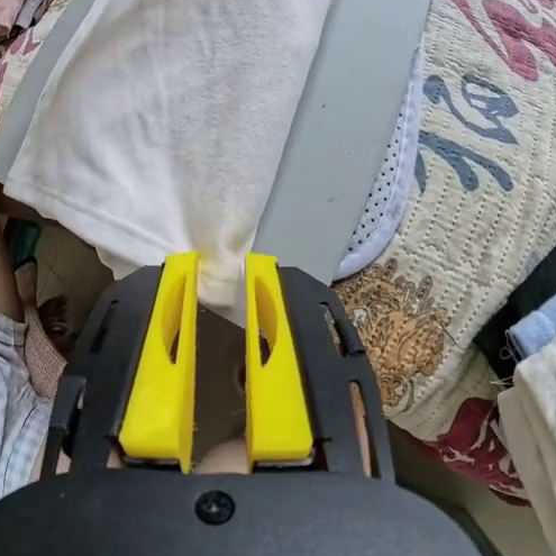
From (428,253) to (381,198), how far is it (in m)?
0.070

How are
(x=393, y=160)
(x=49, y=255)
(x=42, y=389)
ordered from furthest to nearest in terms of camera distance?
(x=49, y=255), (x=42, y=389), (x=393, y=160)

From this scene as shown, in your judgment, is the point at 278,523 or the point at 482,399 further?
the point at 482,399

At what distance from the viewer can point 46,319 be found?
0.760 meters

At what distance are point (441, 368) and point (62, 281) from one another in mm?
1567

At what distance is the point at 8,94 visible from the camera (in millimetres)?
446

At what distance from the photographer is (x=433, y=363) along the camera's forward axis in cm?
29.8

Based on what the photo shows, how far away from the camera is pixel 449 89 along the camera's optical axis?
0.291 m

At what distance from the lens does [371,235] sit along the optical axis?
0.929 feet

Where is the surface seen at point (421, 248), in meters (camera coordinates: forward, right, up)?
(0.293, 0.139, 0.027)

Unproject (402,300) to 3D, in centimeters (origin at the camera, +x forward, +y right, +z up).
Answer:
(30.4, 12.3, -2.2)

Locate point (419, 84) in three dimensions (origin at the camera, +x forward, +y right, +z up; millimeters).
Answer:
(276, 152, 190)

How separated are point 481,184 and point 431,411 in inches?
9.25

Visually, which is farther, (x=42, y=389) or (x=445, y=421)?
(x=42, y=389)

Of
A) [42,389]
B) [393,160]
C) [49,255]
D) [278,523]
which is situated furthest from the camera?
[49,255]

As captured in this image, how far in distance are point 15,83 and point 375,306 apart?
80.1 centimetres

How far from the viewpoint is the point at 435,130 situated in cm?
29.3

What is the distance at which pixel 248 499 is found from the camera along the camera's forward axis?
0.048m

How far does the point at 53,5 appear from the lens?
48.0 centimetres

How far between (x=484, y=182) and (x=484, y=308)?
12.2cm

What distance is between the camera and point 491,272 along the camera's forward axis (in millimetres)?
279

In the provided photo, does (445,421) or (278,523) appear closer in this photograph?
(278,523)

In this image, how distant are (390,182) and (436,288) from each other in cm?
10.9
